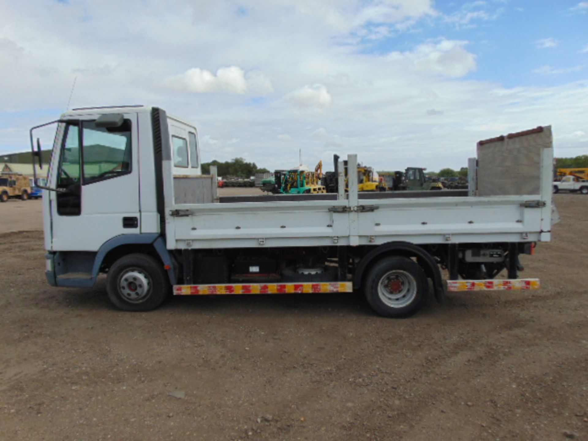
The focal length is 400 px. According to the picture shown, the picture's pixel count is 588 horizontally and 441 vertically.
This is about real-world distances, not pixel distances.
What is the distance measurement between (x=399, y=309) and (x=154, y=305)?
331cm

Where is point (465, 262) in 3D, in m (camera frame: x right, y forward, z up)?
(2.29, 5.41, -0.56)

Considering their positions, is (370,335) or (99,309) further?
(99,309)

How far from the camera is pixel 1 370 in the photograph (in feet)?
13.2

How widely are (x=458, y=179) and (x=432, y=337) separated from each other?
146ft

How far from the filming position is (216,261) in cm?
546

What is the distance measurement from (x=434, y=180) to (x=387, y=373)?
35840mm

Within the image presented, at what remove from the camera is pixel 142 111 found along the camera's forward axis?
17.2 ft

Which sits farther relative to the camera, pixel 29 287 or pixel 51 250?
pixel 29 287

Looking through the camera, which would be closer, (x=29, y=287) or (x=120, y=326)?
(x=120, y=326)

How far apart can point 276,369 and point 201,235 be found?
2.05m

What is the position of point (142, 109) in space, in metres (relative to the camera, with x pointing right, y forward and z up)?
(-1.97, 5.26, 1.44)

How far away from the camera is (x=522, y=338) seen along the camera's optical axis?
4625 mm

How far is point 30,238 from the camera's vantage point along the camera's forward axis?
13.3 meters

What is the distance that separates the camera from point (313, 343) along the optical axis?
15.0 ft

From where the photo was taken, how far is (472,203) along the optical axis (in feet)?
16.7

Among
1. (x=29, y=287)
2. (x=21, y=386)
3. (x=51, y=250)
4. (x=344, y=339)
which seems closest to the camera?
(x=21, y=386)

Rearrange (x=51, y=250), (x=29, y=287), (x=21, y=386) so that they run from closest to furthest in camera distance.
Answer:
1. (x=21, y=386)
2. (x=51, y=250)
3. (x=29, y=287)

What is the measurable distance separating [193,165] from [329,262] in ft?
8.81

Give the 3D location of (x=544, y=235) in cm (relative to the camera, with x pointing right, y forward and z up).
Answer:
(315, 509, -19)

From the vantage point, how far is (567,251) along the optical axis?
969 cm

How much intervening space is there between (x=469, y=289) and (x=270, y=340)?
2612 millimetres

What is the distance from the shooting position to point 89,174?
533 cm
